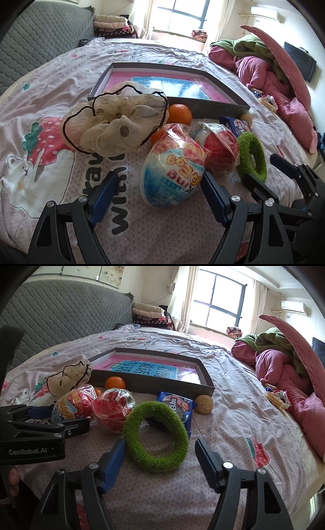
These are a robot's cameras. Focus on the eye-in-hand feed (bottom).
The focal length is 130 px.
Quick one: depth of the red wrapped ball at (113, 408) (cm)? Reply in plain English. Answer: Seen from the camera, the red wrapped ball at (113, 408) lies at a depth of 13 centimeters.
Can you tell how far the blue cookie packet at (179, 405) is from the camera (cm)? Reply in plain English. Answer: In this image, the depth of the blue cookie packet at (179, 405) is roughly 17 centimeters.
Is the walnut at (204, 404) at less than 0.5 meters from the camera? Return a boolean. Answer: True
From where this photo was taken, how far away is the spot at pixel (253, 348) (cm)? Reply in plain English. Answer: The spot at pixel (253, 348) appears at a camera distance of 69 centimeters.
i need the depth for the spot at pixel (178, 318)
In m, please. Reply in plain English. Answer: In this image, the depth of the spot at pixel (178, 318) is roughly 2.11 meters.
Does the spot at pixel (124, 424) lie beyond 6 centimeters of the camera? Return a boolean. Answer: True
